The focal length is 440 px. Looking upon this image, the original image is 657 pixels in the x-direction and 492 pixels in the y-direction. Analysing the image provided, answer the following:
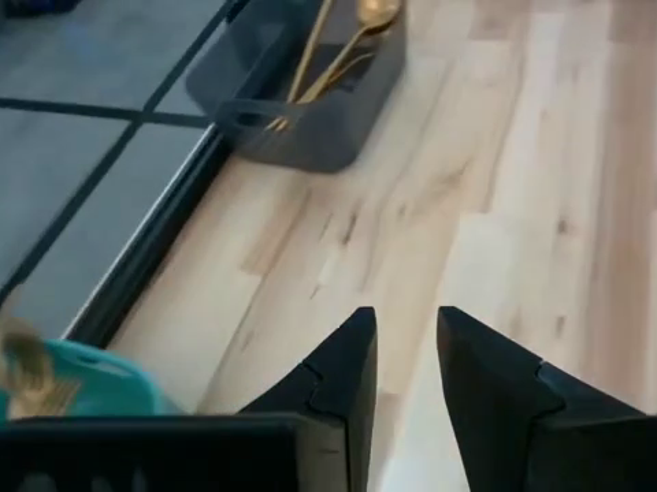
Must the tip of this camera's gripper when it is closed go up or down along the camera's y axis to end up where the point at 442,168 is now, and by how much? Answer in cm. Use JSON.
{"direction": "up", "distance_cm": 8.4}

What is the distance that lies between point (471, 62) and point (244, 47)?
0.22 m

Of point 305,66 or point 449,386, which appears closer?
point 449,386

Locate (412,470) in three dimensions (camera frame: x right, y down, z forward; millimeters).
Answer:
(48, 129, 248)

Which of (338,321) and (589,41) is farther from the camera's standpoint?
(589,41)

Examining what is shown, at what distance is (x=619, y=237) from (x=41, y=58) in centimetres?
306.1

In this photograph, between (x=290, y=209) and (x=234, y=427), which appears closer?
(x=234, y=427)

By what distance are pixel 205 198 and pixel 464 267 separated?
23.7 cm

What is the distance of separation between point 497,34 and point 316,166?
236mm

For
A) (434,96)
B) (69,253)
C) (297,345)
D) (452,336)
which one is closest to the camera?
(452,336)

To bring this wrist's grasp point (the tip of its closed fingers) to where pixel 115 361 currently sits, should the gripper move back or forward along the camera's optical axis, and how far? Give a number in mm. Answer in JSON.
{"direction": "forward", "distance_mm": 138}

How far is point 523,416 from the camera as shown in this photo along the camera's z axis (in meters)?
0.06

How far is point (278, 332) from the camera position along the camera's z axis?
0.32 meters

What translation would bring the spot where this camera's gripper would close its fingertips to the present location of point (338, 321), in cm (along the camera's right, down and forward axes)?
(-1.2, 3.3, 20.3)

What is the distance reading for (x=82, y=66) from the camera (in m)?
2.40

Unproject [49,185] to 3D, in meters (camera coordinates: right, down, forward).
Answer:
(-1.147, -0.252, 1.926)

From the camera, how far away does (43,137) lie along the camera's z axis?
213.1 centimetres

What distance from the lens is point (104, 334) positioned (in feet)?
1.14

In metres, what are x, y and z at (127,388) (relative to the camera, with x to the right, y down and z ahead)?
(-0.122, 0.088, 0.280)

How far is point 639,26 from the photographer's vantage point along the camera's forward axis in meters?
0.39

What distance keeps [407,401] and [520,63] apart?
329 millimetres

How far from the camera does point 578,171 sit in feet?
1.06

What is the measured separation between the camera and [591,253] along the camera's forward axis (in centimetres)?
28.7

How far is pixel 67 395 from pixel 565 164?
375 mm

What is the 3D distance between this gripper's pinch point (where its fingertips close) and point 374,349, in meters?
0.03

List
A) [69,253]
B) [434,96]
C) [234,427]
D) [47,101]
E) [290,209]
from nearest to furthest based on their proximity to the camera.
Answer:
[234,427] → [290,209] → [434,96] → [69,253] → [47,101]

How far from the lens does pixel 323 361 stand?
0.248ft
